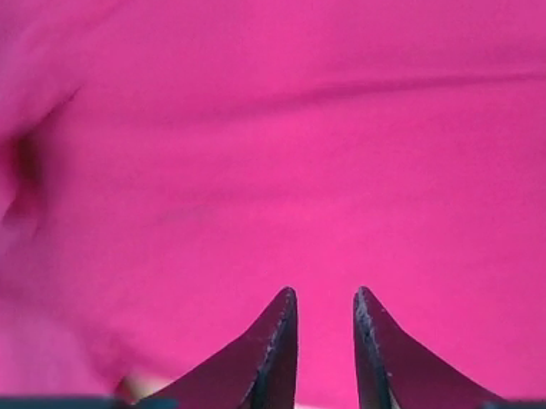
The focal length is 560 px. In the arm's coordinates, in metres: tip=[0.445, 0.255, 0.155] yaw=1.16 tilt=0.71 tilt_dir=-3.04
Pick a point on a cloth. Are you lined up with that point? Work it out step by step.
Cloth: pixel (496, 106)
Going straight down, the gripper lands at: (435, 203)
Error right in the picture ≈ 0.025 m
Error up in the picture ≈ 0.047 m
Picture right, in the arm's axes = (cos(yaw), sin(yaw)) = (cos(1.16), sin(1.16)) = (0.399, 0.917)
Picture up, in the arm's axes = (-sin(yaw), cos(yaw)) = (-0.917, 0.399)
Move = error right × picture right + error up × picture up = 0.025 × (0.399, 0.917) + 0.047 × (-0.917, 0.399) = (-0.033, 0.042) m
Target = tip + move = (0.445, 0.255) + (-0.033, 0.042) = (0.412, 0.297) m
Length of the move = √((-0.033)² + 0.042²) = 0.053 m
Lined up (within 0.02 m)? 0.053 ≥ 0.02, so no
